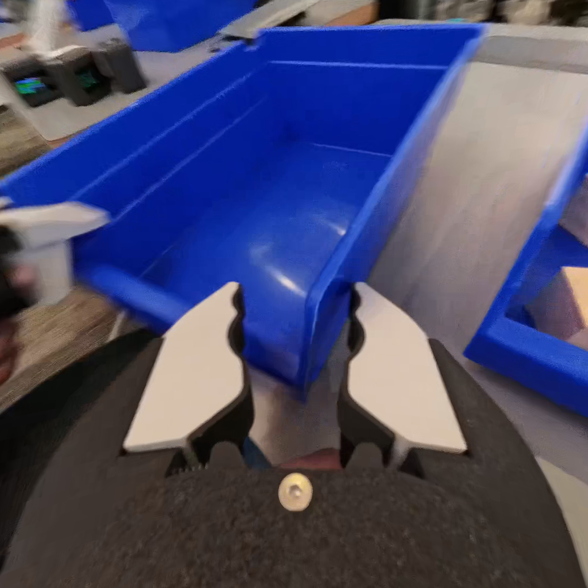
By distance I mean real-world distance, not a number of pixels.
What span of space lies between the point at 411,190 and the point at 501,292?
0.481 ft

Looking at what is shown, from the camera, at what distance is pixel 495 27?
50.5 cm

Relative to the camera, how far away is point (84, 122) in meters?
0.438

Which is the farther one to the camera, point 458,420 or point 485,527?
point 458,420

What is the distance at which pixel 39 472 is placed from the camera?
0.169 m

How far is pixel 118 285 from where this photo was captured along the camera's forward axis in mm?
176

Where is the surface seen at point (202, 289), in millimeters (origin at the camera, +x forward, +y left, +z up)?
(229, 77, 3)

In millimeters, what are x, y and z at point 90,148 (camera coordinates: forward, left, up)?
(194, 141, 100)

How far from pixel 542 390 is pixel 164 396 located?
160mm

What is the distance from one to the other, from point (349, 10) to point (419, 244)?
0.700 metres

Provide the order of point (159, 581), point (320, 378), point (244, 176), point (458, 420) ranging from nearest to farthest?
1. point (159, 581)
2. point (458, 420)
3. point (320, 378)
4. point (244, 176)

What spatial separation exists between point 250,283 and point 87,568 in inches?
7.57

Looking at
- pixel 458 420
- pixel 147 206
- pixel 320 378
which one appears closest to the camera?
pixel 458 420

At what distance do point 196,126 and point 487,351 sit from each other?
28.2 cm

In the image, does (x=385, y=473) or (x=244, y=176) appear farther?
(x=244, y=176)

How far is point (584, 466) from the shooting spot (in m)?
0.125

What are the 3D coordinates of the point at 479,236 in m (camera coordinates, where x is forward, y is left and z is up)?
(0.221, -0.152, 0.046)

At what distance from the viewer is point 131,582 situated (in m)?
0.038

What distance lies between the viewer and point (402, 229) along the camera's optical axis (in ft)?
0.786

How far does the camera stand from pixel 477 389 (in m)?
0.072

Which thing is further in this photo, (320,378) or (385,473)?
(320,378)

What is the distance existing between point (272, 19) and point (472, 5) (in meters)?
3.639

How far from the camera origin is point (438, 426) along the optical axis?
63mm
